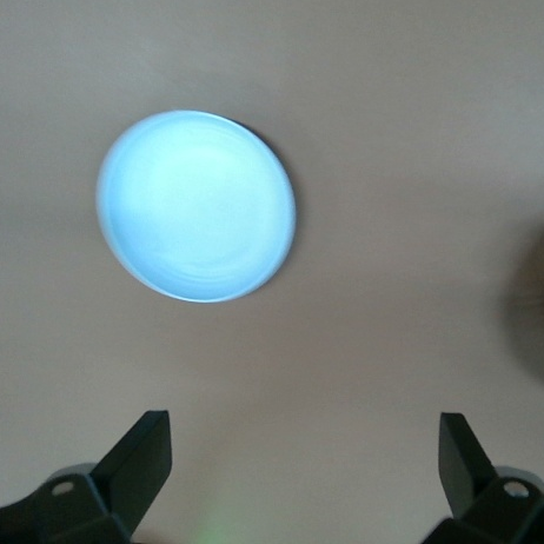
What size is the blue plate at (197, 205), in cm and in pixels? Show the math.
Physical span ≈ 20.1 cm
Opposite edges: (98, 182), (293, 231)
Apparent span = sqrt((293 - 98)^2 + (231 - 182)^2) = 201 px
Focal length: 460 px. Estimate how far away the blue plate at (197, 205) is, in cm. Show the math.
Depth = focal length * physical span / apparent span = 460 * 20.1 / 201 = 46.0 cm
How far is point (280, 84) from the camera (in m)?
0.452
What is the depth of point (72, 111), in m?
0.461
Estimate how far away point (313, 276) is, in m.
0.511
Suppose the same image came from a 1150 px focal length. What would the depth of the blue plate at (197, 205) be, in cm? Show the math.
Depth = focal length * physical span / apparent span = 1150 * 20.1 / 201 = 115.0 cm
